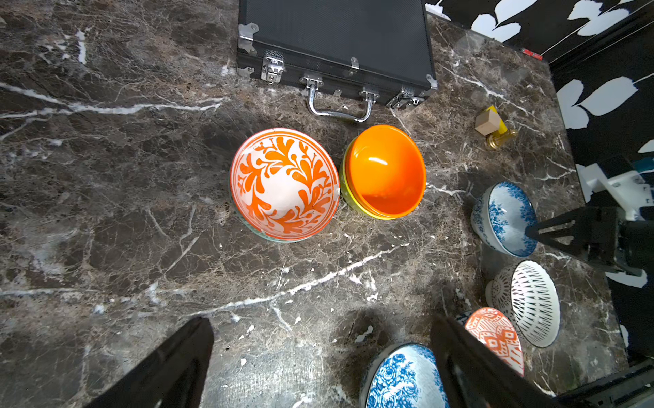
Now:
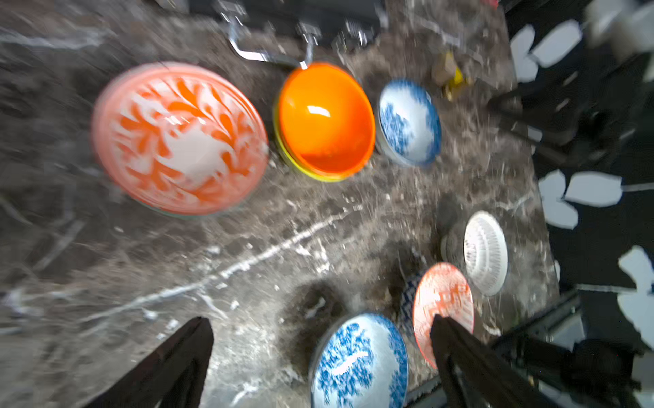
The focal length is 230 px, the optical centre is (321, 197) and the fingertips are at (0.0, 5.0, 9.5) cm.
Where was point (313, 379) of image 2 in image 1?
[362, 403]
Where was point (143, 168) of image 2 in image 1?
[248, 201]
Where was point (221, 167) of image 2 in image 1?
[299, 203]
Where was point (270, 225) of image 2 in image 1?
[329, 253]
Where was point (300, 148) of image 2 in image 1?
[361, 189]
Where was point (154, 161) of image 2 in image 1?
[254, 196]
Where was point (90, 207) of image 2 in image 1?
[204, 227]
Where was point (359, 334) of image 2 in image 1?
[405, 365]
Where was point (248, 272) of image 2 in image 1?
[309, 292]
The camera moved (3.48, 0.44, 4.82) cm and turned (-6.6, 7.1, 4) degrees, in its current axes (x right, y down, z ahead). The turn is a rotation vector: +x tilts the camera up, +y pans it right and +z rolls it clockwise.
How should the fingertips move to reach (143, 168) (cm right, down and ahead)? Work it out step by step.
Same point in image 1: (248, 201)
Lens distortion: small
Corrected for the turn = (248, 201) rotated by (6.6, -7.1, -4) degrees = (214, 180)
Parallax in x = 214 − 143 = 71 px
Pixels from centre = 214 − 321 = -107 px
Depth = (focal length × move right − pixels from centre × move ahead) ÷ parallax = (230 × 3.48 − (-107) × 4.82) ÷ 71 = (800.4 − (-515.74)) ÷ 71 = 1316.14 ÷ 71 = 18.5 cm
Right of the camera = (x − centre x) × depth ÷ focal length = (143 − 321) × 18.5 ÷ 230 = -14.3 cm
Down from the camera = (y − centre y) × depth ÷ focal length = (168 − 197) × 18.5 ÷ 230 = -2.3 cm
Offset = (right, down, depth) − fingertips = (-14.3, -2.3, 18.5) − (0.0, 5.0, 9.5) = (-14.3, -7.3, 9.0) cm
Between the fingers? no
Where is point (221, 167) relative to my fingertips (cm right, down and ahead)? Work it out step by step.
Same point in image 1: (299, 203)
Lens distortion: small
Corrected for the turn = (299, 203) rotated by (6.6, -7.1, -4) degrees = (269, 179)
Parallax in x = 269 − 221 = 48 px
Pixels from centre = 269 − 321 = -52 px
Depth = (focal length × move right − pixels from centre × move ahead) ÷ parallax = (230 × 3.48 − (-52) × 4.82) ÷ 48 = (800.4 − (-250.64)) ÷ 48 = 1051.04 ÷ 48 = 21.9 cm
Right of the camera ≈ -9.5 cm
Down from the camera ≈ -2.7 cm
Offset = (right, down, depth) − fingertips = (-9.5, -2.7, 21.9) − (0.0, 5.0, 9.5) = (-9.5, -7.7, 12.4) cm
Between the fingers? no
